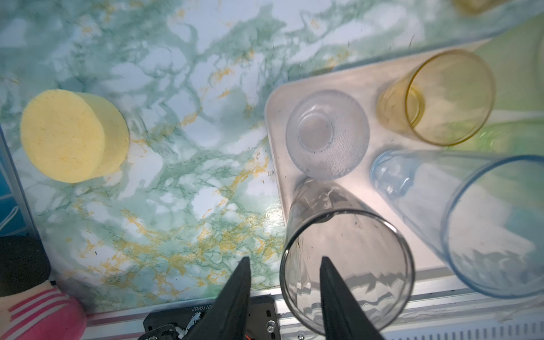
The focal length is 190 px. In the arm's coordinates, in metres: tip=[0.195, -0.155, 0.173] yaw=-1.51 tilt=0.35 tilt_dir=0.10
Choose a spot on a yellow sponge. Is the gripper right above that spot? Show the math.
Yellow sponge: at (74, 131)
Going straight down, the gripper lands at: (282, 243)
Offset right in the picture ≈ -0.245 m
Offset up in the picture ≈ 0.064 m
Picture right, in the arm's axes = (cos(yaw), sin(yaw)) = (cos(-1.51), sin(-1.51)) = (0.061, -0.998)
Picture up, in the arm's axes = (-sin(yaw), cos(yaw)) = (0.998, 0.061)
Move = offset right × picture right + offset up × picture up = -0.245 × (0.061, -0.998) + 0.064 × (0.998, 0.061) = (0.049, 0.248) m
New position = tip + move = (0.195, -0.155) + (0.049, 0.248) = (0.244, 0.093) m
Length of the move = √(0.049² + 0.248²) = 0.253 m
Lined up (within 0.02 m)? 0.253 ≥ 0.02, so no
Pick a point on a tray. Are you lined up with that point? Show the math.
Tray: at (363, 82)
Going straight down, the gripper lands at: (282, 243)
Offset right in the picture ≈ 0.098 m
Offset up in the picture ≈ 0.119 m
Picture right, in the arm's axes = (cos(yaw), sin(yaw)) = (cos(-1.51), sin(-1.51)) = (0.061, -0.998)
Picture up, in the arm's axes = (-sin(yaw), cos(yaw)) = (0.998, 0.061)
Move = offset right × picture right + offset up × picture up = 0.098 × (0.061, -0.998) + 0.119 × (0.998, 0.061) = (0.125, -0.091) m
New position = tip + move = (0.195, -0.155) + (0.125, -0.091) = (0.320, -0.246) m
Length of the move = √(0.125² + (-0.091)²) = 0.155 m
Lined up (within 0.02 m)? 0.155 ≥ 0.02, so no
